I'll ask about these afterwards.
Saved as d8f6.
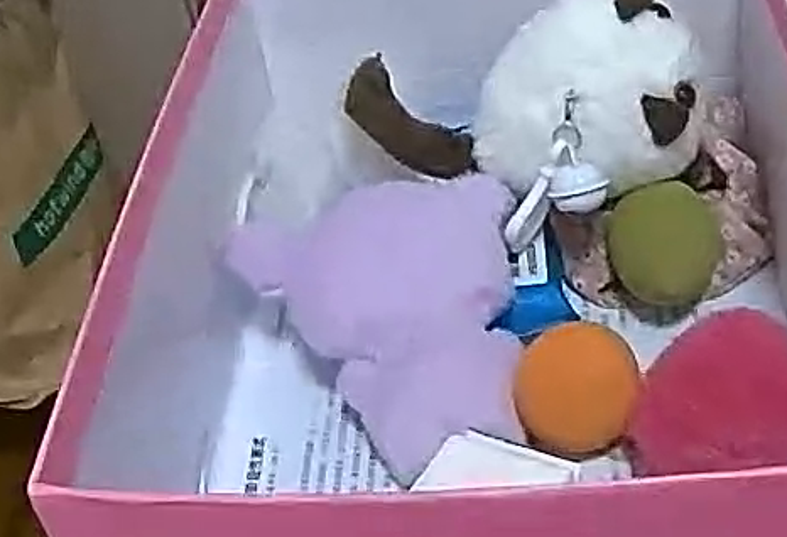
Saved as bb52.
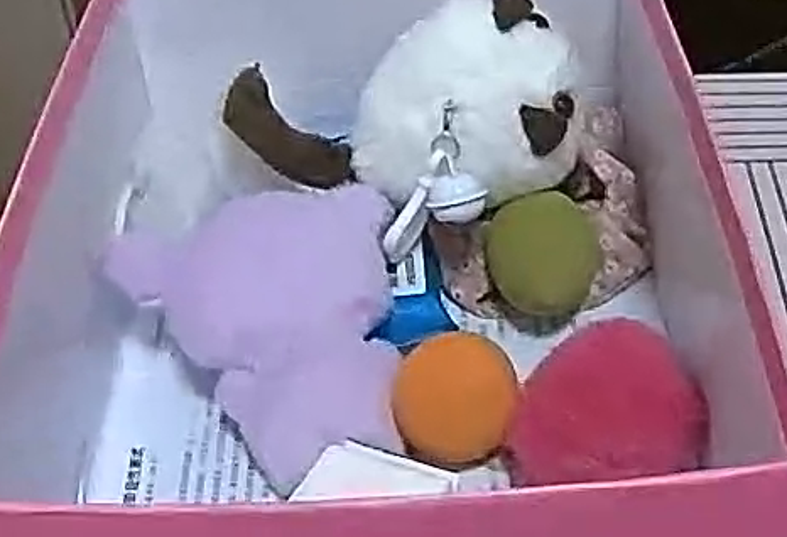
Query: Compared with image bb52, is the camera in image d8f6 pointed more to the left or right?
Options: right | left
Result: left
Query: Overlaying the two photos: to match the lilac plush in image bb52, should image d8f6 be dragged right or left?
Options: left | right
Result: left
